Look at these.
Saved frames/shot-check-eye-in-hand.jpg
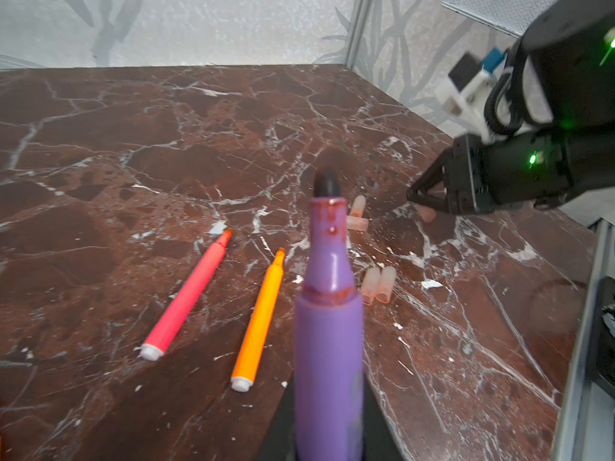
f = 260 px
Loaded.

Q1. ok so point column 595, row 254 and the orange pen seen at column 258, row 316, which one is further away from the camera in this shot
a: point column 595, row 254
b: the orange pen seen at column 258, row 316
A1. a: point column 595, row 254

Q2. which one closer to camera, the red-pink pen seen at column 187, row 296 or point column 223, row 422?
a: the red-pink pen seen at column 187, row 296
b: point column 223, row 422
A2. b: point column 223, row 422

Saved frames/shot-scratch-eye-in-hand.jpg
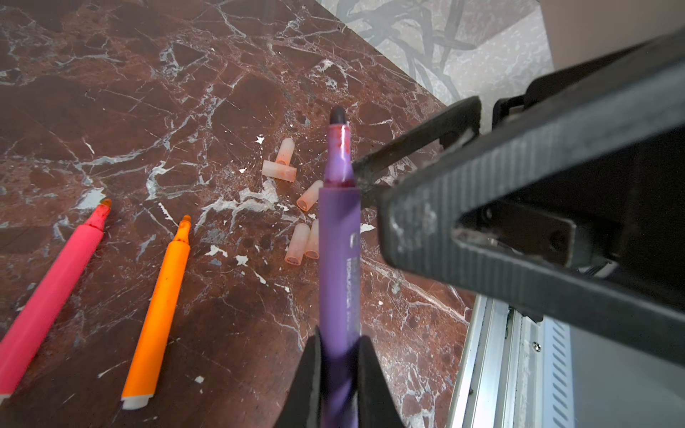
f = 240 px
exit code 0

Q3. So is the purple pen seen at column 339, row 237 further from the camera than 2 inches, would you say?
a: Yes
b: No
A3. a: Yes

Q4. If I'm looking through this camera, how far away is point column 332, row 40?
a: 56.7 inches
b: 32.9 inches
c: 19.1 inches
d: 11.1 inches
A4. c: 19.1 inches

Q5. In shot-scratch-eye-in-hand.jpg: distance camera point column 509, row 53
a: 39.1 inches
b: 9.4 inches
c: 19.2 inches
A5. c: 19.2 inches

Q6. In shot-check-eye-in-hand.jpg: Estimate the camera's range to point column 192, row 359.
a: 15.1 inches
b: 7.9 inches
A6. b: 7.9 inches

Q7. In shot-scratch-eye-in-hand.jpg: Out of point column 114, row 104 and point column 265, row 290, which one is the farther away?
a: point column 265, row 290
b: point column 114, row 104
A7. b: point column 114, row 104

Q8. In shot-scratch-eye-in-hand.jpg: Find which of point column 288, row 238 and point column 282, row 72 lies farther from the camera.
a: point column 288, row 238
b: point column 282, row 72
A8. b: point column 282, row 72

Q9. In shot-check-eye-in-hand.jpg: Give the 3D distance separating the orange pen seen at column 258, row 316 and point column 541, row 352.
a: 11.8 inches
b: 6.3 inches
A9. a: 11.8 inches

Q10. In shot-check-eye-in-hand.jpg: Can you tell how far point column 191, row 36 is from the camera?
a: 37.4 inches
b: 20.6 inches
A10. b: 20.6 inches

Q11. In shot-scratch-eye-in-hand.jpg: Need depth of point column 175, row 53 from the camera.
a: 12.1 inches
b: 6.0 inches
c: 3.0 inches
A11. a: 12.1 inches

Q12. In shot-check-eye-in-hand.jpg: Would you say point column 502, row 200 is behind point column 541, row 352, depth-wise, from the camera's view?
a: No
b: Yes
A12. a: No

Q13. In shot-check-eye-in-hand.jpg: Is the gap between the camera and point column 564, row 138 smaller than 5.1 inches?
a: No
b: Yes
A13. a: No

